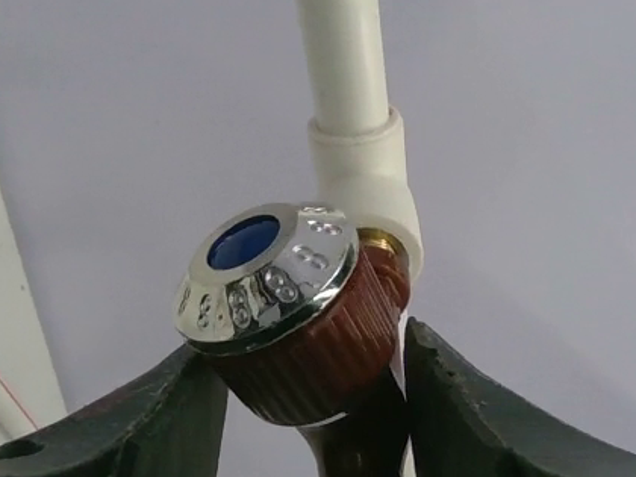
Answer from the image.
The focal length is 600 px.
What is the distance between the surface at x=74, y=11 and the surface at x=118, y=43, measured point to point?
0.05 m
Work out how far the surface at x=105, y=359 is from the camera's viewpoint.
0.72 m
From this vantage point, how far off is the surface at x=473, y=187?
0.66 m
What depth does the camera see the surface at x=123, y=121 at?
0.65 m
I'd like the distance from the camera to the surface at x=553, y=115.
0.63 m
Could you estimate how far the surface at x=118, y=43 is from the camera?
0.63 m
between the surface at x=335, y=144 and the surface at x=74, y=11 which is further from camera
The surface at x=74, y=11
